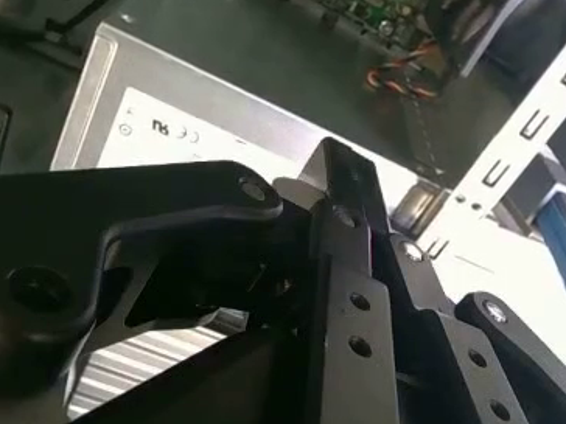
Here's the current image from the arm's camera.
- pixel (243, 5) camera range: 0.298 meters.
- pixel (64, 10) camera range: 0.364 meters.
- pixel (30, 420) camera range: 0.068 meters.
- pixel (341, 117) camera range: 0.246 meters.
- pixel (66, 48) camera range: 0.377 meters.
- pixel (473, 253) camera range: 0.446 meters.
